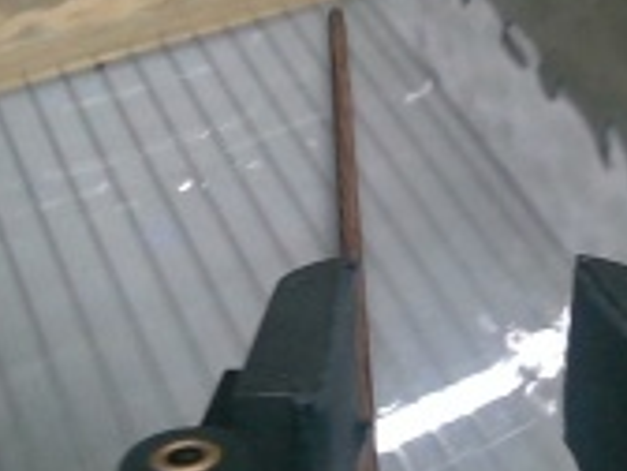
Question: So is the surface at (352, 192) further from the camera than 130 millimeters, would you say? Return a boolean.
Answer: True

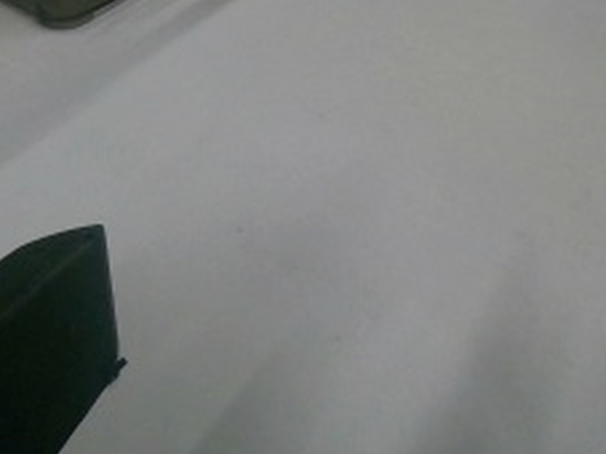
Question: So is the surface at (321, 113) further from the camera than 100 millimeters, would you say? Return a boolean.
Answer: True

